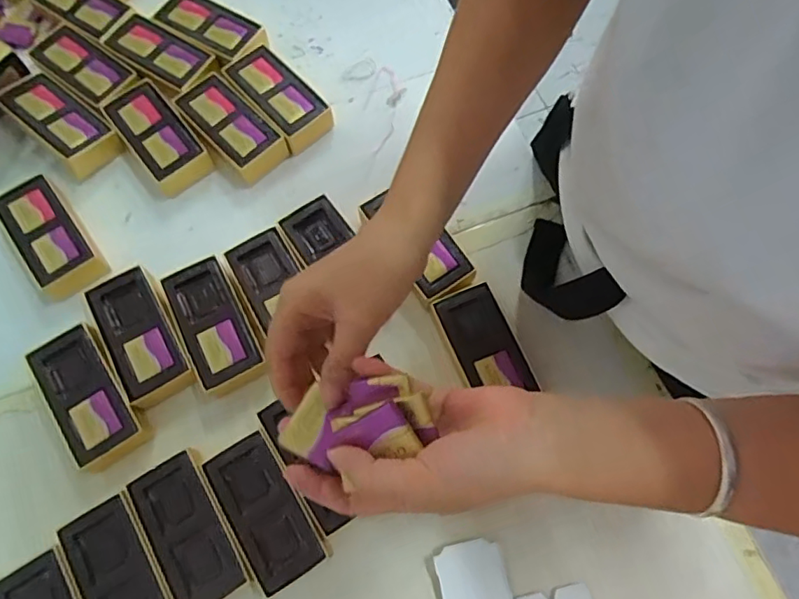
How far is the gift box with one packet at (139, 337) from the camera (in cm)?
48.4
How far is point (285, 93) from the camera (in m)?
0.558
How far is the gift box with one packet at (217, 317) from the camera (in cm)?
48.8
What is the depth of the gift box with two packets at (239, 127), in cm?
56.0
